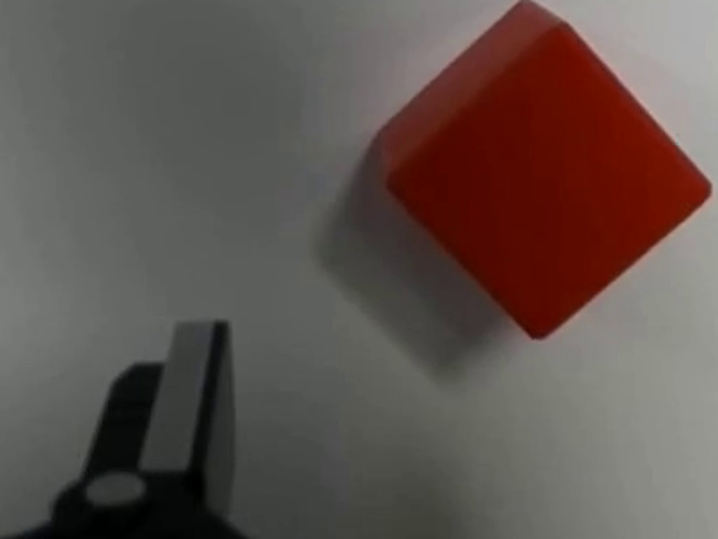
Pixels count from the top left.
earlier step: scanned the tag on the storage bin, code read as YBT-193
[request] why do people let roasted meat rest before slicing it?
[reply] resting helps the meat hold on to its juices so it stays moist when you cut it.
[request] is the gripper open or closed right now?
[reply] i can't tell for sure, since only one finger is in view.
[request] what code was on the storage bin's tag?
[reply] YBT-193
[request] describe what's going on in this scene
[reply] a red cube sits on a plain whitish-grey surface toward the upper right, casting a soft shadow. part of a dark gripper finger pokes in at the lower left, and it isn't touching the cube.
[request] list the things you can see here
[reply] a red cube, part of a gripper, a plain pale surface
[request] Kindly provide the distance between the spot at (568, 213) and the spot at (100, 57). Give it in centimetres. Answer in JSON.
[reply] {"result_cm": 11.8}
[request] If you measured straight from the spot at (16, 130) to the block at (550, 181) with a ruler, what would you get? Give it in centimetres. Answer in JSON.
[reply] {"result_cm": 13.1}
